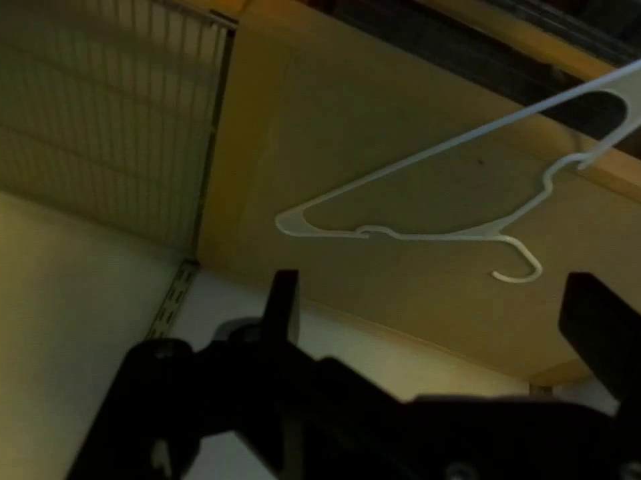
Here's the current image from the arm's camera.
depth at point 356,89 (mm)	389
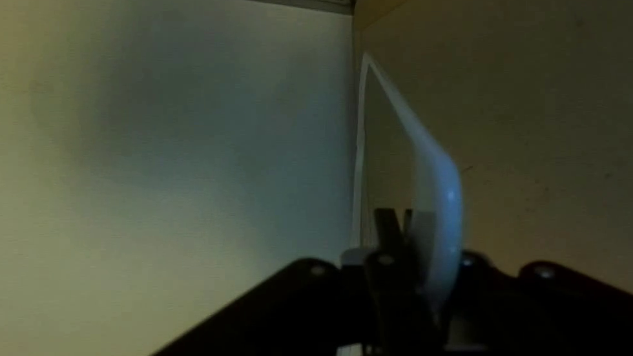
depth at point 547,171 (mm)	378
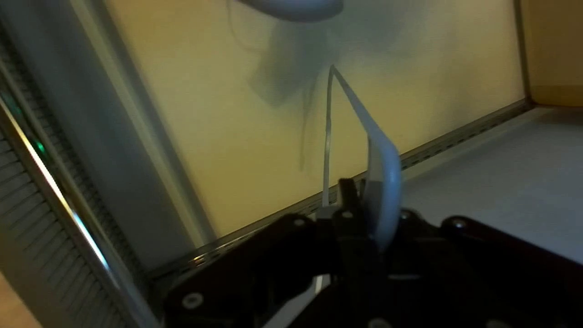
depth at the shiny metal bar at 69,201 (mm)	326
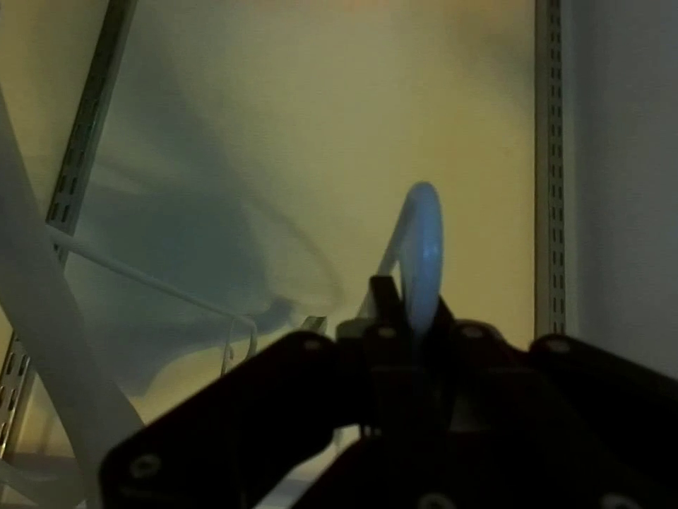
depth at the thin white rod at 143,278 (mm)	561
